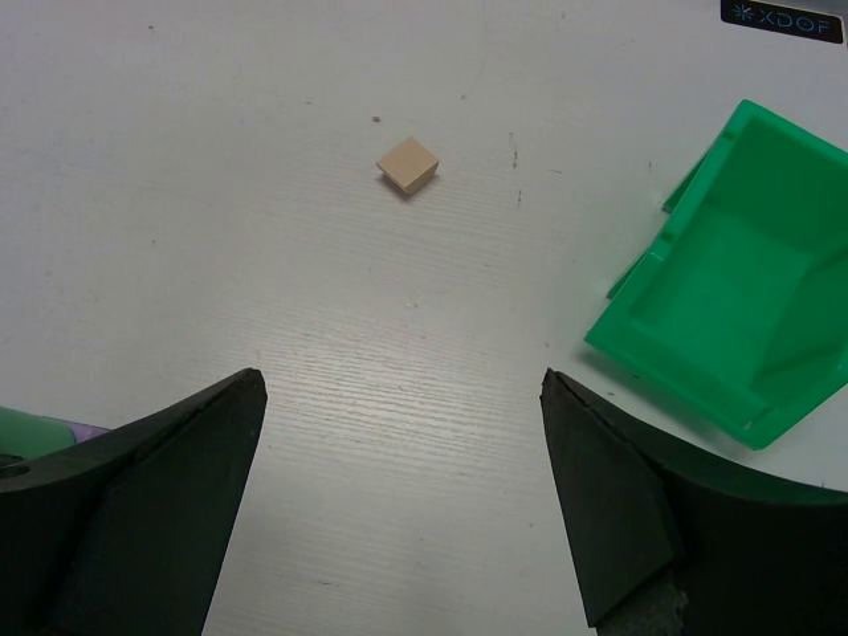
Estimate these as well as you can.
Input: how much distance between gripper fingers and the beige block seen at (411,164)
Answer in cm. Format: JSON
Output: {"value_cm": 25.7}
